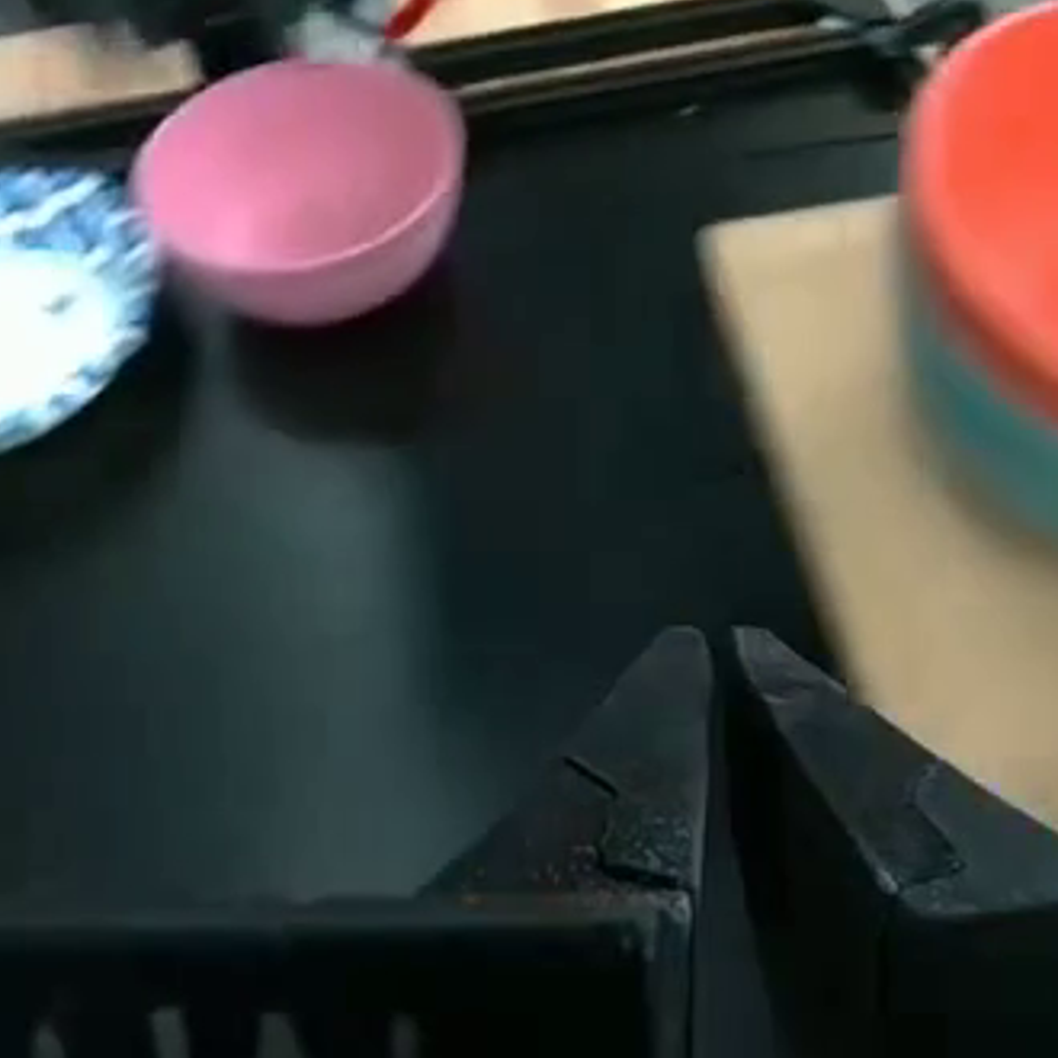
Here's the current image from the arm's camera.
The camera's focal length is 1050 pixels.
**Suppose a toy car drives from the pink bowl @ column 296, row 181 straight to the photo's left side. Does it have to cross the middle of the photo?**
no

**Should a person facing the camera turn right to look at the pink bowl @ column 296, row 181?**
yes

